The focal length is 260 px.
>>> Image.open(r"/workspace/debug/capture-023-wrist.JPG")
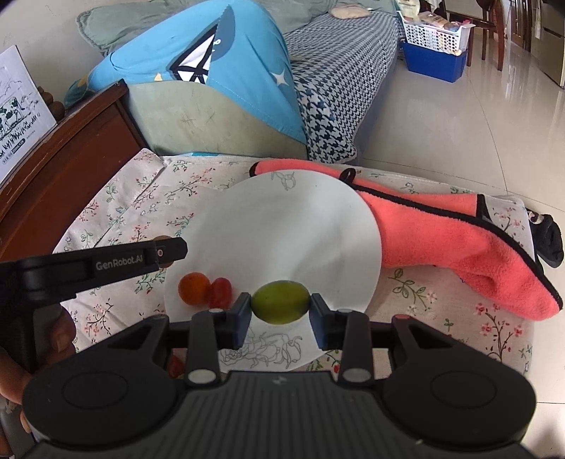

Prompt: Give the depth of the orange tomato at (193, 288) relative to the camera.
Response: 21.8 centimeters

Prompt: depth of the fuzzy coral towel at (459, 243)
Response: 16.7 centimeters

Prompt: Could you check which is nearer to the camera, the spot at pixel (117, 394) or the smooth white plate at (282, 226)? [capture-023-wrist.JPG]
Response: The spot at pixel (117, 394)

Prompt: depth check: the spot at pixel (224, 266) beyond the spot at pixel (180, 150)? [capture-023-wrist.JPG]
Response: No

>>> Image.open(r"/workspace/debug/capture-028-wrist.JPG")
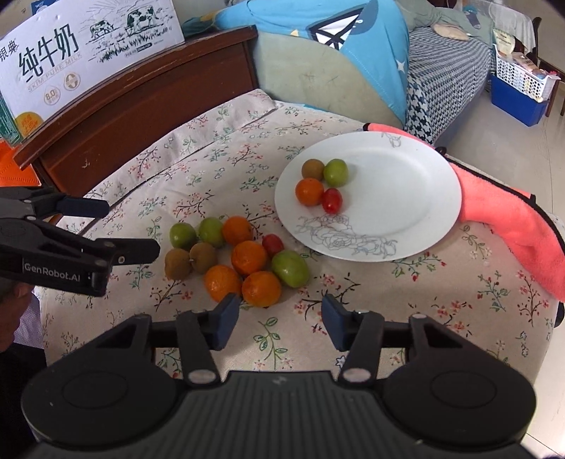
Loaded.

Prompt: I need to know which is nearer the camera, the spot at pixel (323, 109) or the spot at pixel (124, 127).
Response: The spot at pixel (124, 127)

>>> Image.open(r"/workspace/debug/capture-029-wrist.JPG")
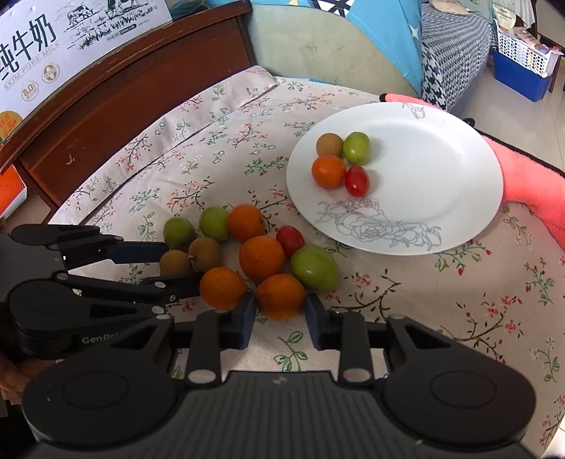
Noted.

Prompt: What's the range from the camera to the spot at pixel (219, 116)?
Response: 39.1 centimeters

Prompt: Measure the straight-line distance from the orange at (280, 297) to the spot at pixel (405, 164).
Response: 17.4 centimeters

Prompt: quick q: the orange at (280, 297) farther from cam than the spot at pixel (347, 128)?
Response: No

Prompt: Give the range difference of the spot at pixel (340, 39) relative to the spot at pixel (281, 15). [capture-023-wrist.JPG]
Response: -19.6 centimeters

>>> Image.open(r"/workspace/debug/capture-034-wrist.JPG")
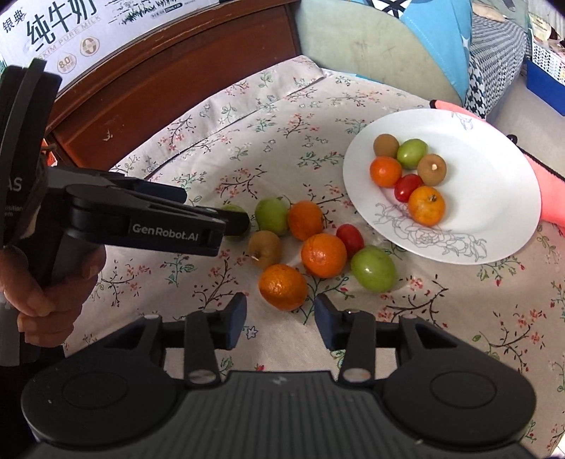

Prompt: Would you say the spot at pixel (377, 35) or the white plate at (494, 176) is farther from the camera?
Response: The spot at pixel (377, 35)

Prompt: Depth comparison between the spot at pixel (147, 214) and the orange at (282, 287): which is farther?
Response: The orange at (282, 287)

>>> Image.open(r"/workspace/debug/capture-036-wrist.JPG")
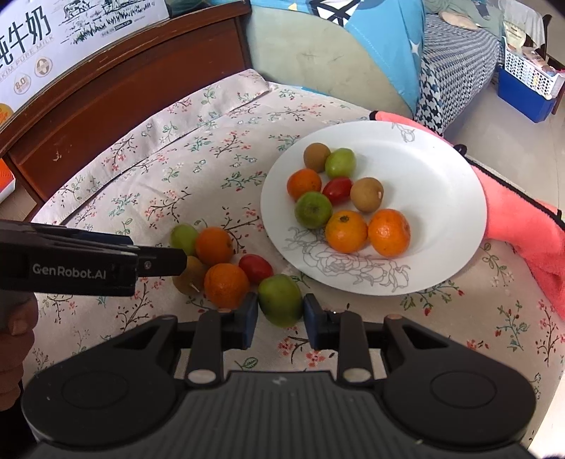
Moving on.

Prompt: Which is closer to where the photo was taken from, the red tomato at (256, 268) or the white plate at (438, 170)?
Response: The red tomato

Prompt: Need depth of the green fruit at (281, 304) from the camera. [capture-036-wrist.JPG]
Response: 13.4 centimeters

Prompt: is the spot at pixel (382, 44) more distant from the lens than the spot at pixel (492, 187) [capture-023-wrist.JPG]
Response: Yes

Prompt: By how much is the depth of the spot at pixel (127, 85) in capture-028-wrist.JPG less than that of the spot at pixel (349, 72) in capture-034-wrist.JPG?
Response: 9.0 centimeters

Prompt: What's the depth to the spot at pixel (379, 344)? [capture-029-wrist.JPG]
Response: 8.6 centimeters

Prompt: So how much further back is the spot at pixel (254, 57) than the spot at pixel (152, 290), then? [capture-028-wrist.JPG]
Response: 22.3 centimeters

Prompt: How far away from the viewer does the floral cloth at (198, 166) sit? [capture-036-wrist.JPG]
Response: 30.2 centimeters

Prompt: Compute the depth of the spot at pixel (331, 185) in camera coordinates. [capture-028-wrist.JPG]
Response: 28.5 centimeters

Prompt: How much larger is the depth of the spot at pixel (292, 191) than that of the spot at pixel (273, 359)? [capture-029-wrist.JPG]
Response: 7.3 centimeters

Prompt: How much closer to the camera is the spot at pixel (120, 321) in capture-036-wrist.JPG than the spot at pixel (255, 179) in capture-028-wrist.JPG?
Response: 14.3 centimeters

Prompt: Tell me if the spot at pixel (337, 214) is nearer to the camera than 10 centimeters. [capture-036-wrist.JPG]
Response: No

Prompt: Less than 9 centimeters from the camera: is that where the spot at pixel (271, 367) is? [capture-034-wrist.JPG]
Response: No

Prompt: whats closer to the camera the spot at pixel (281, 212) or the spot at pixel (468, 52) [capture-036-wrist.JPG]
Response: The spot at pixel (281, 212)

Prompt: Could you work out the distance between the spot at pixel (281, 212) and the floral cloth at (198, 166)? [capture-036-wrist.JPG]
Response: 14.0 centimeters

